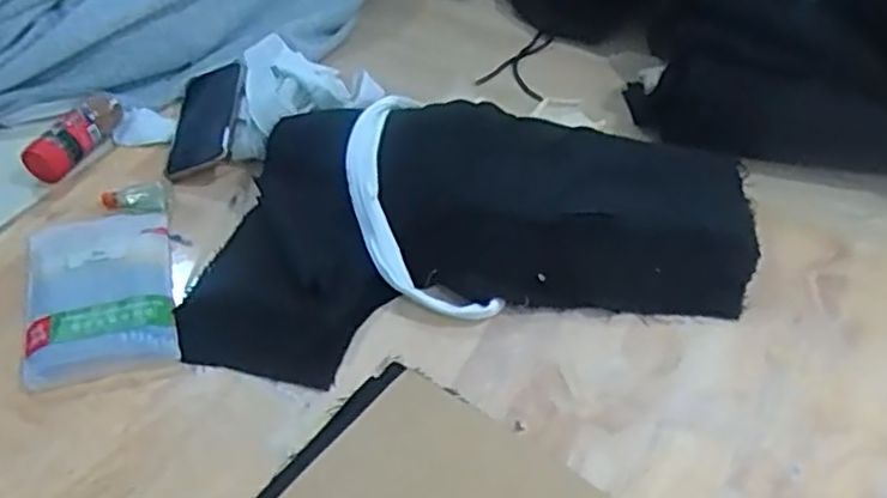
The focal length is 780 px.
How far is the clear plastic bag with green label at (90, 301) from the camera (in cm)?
64.7
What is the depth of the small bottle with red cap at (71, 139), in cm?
78.7
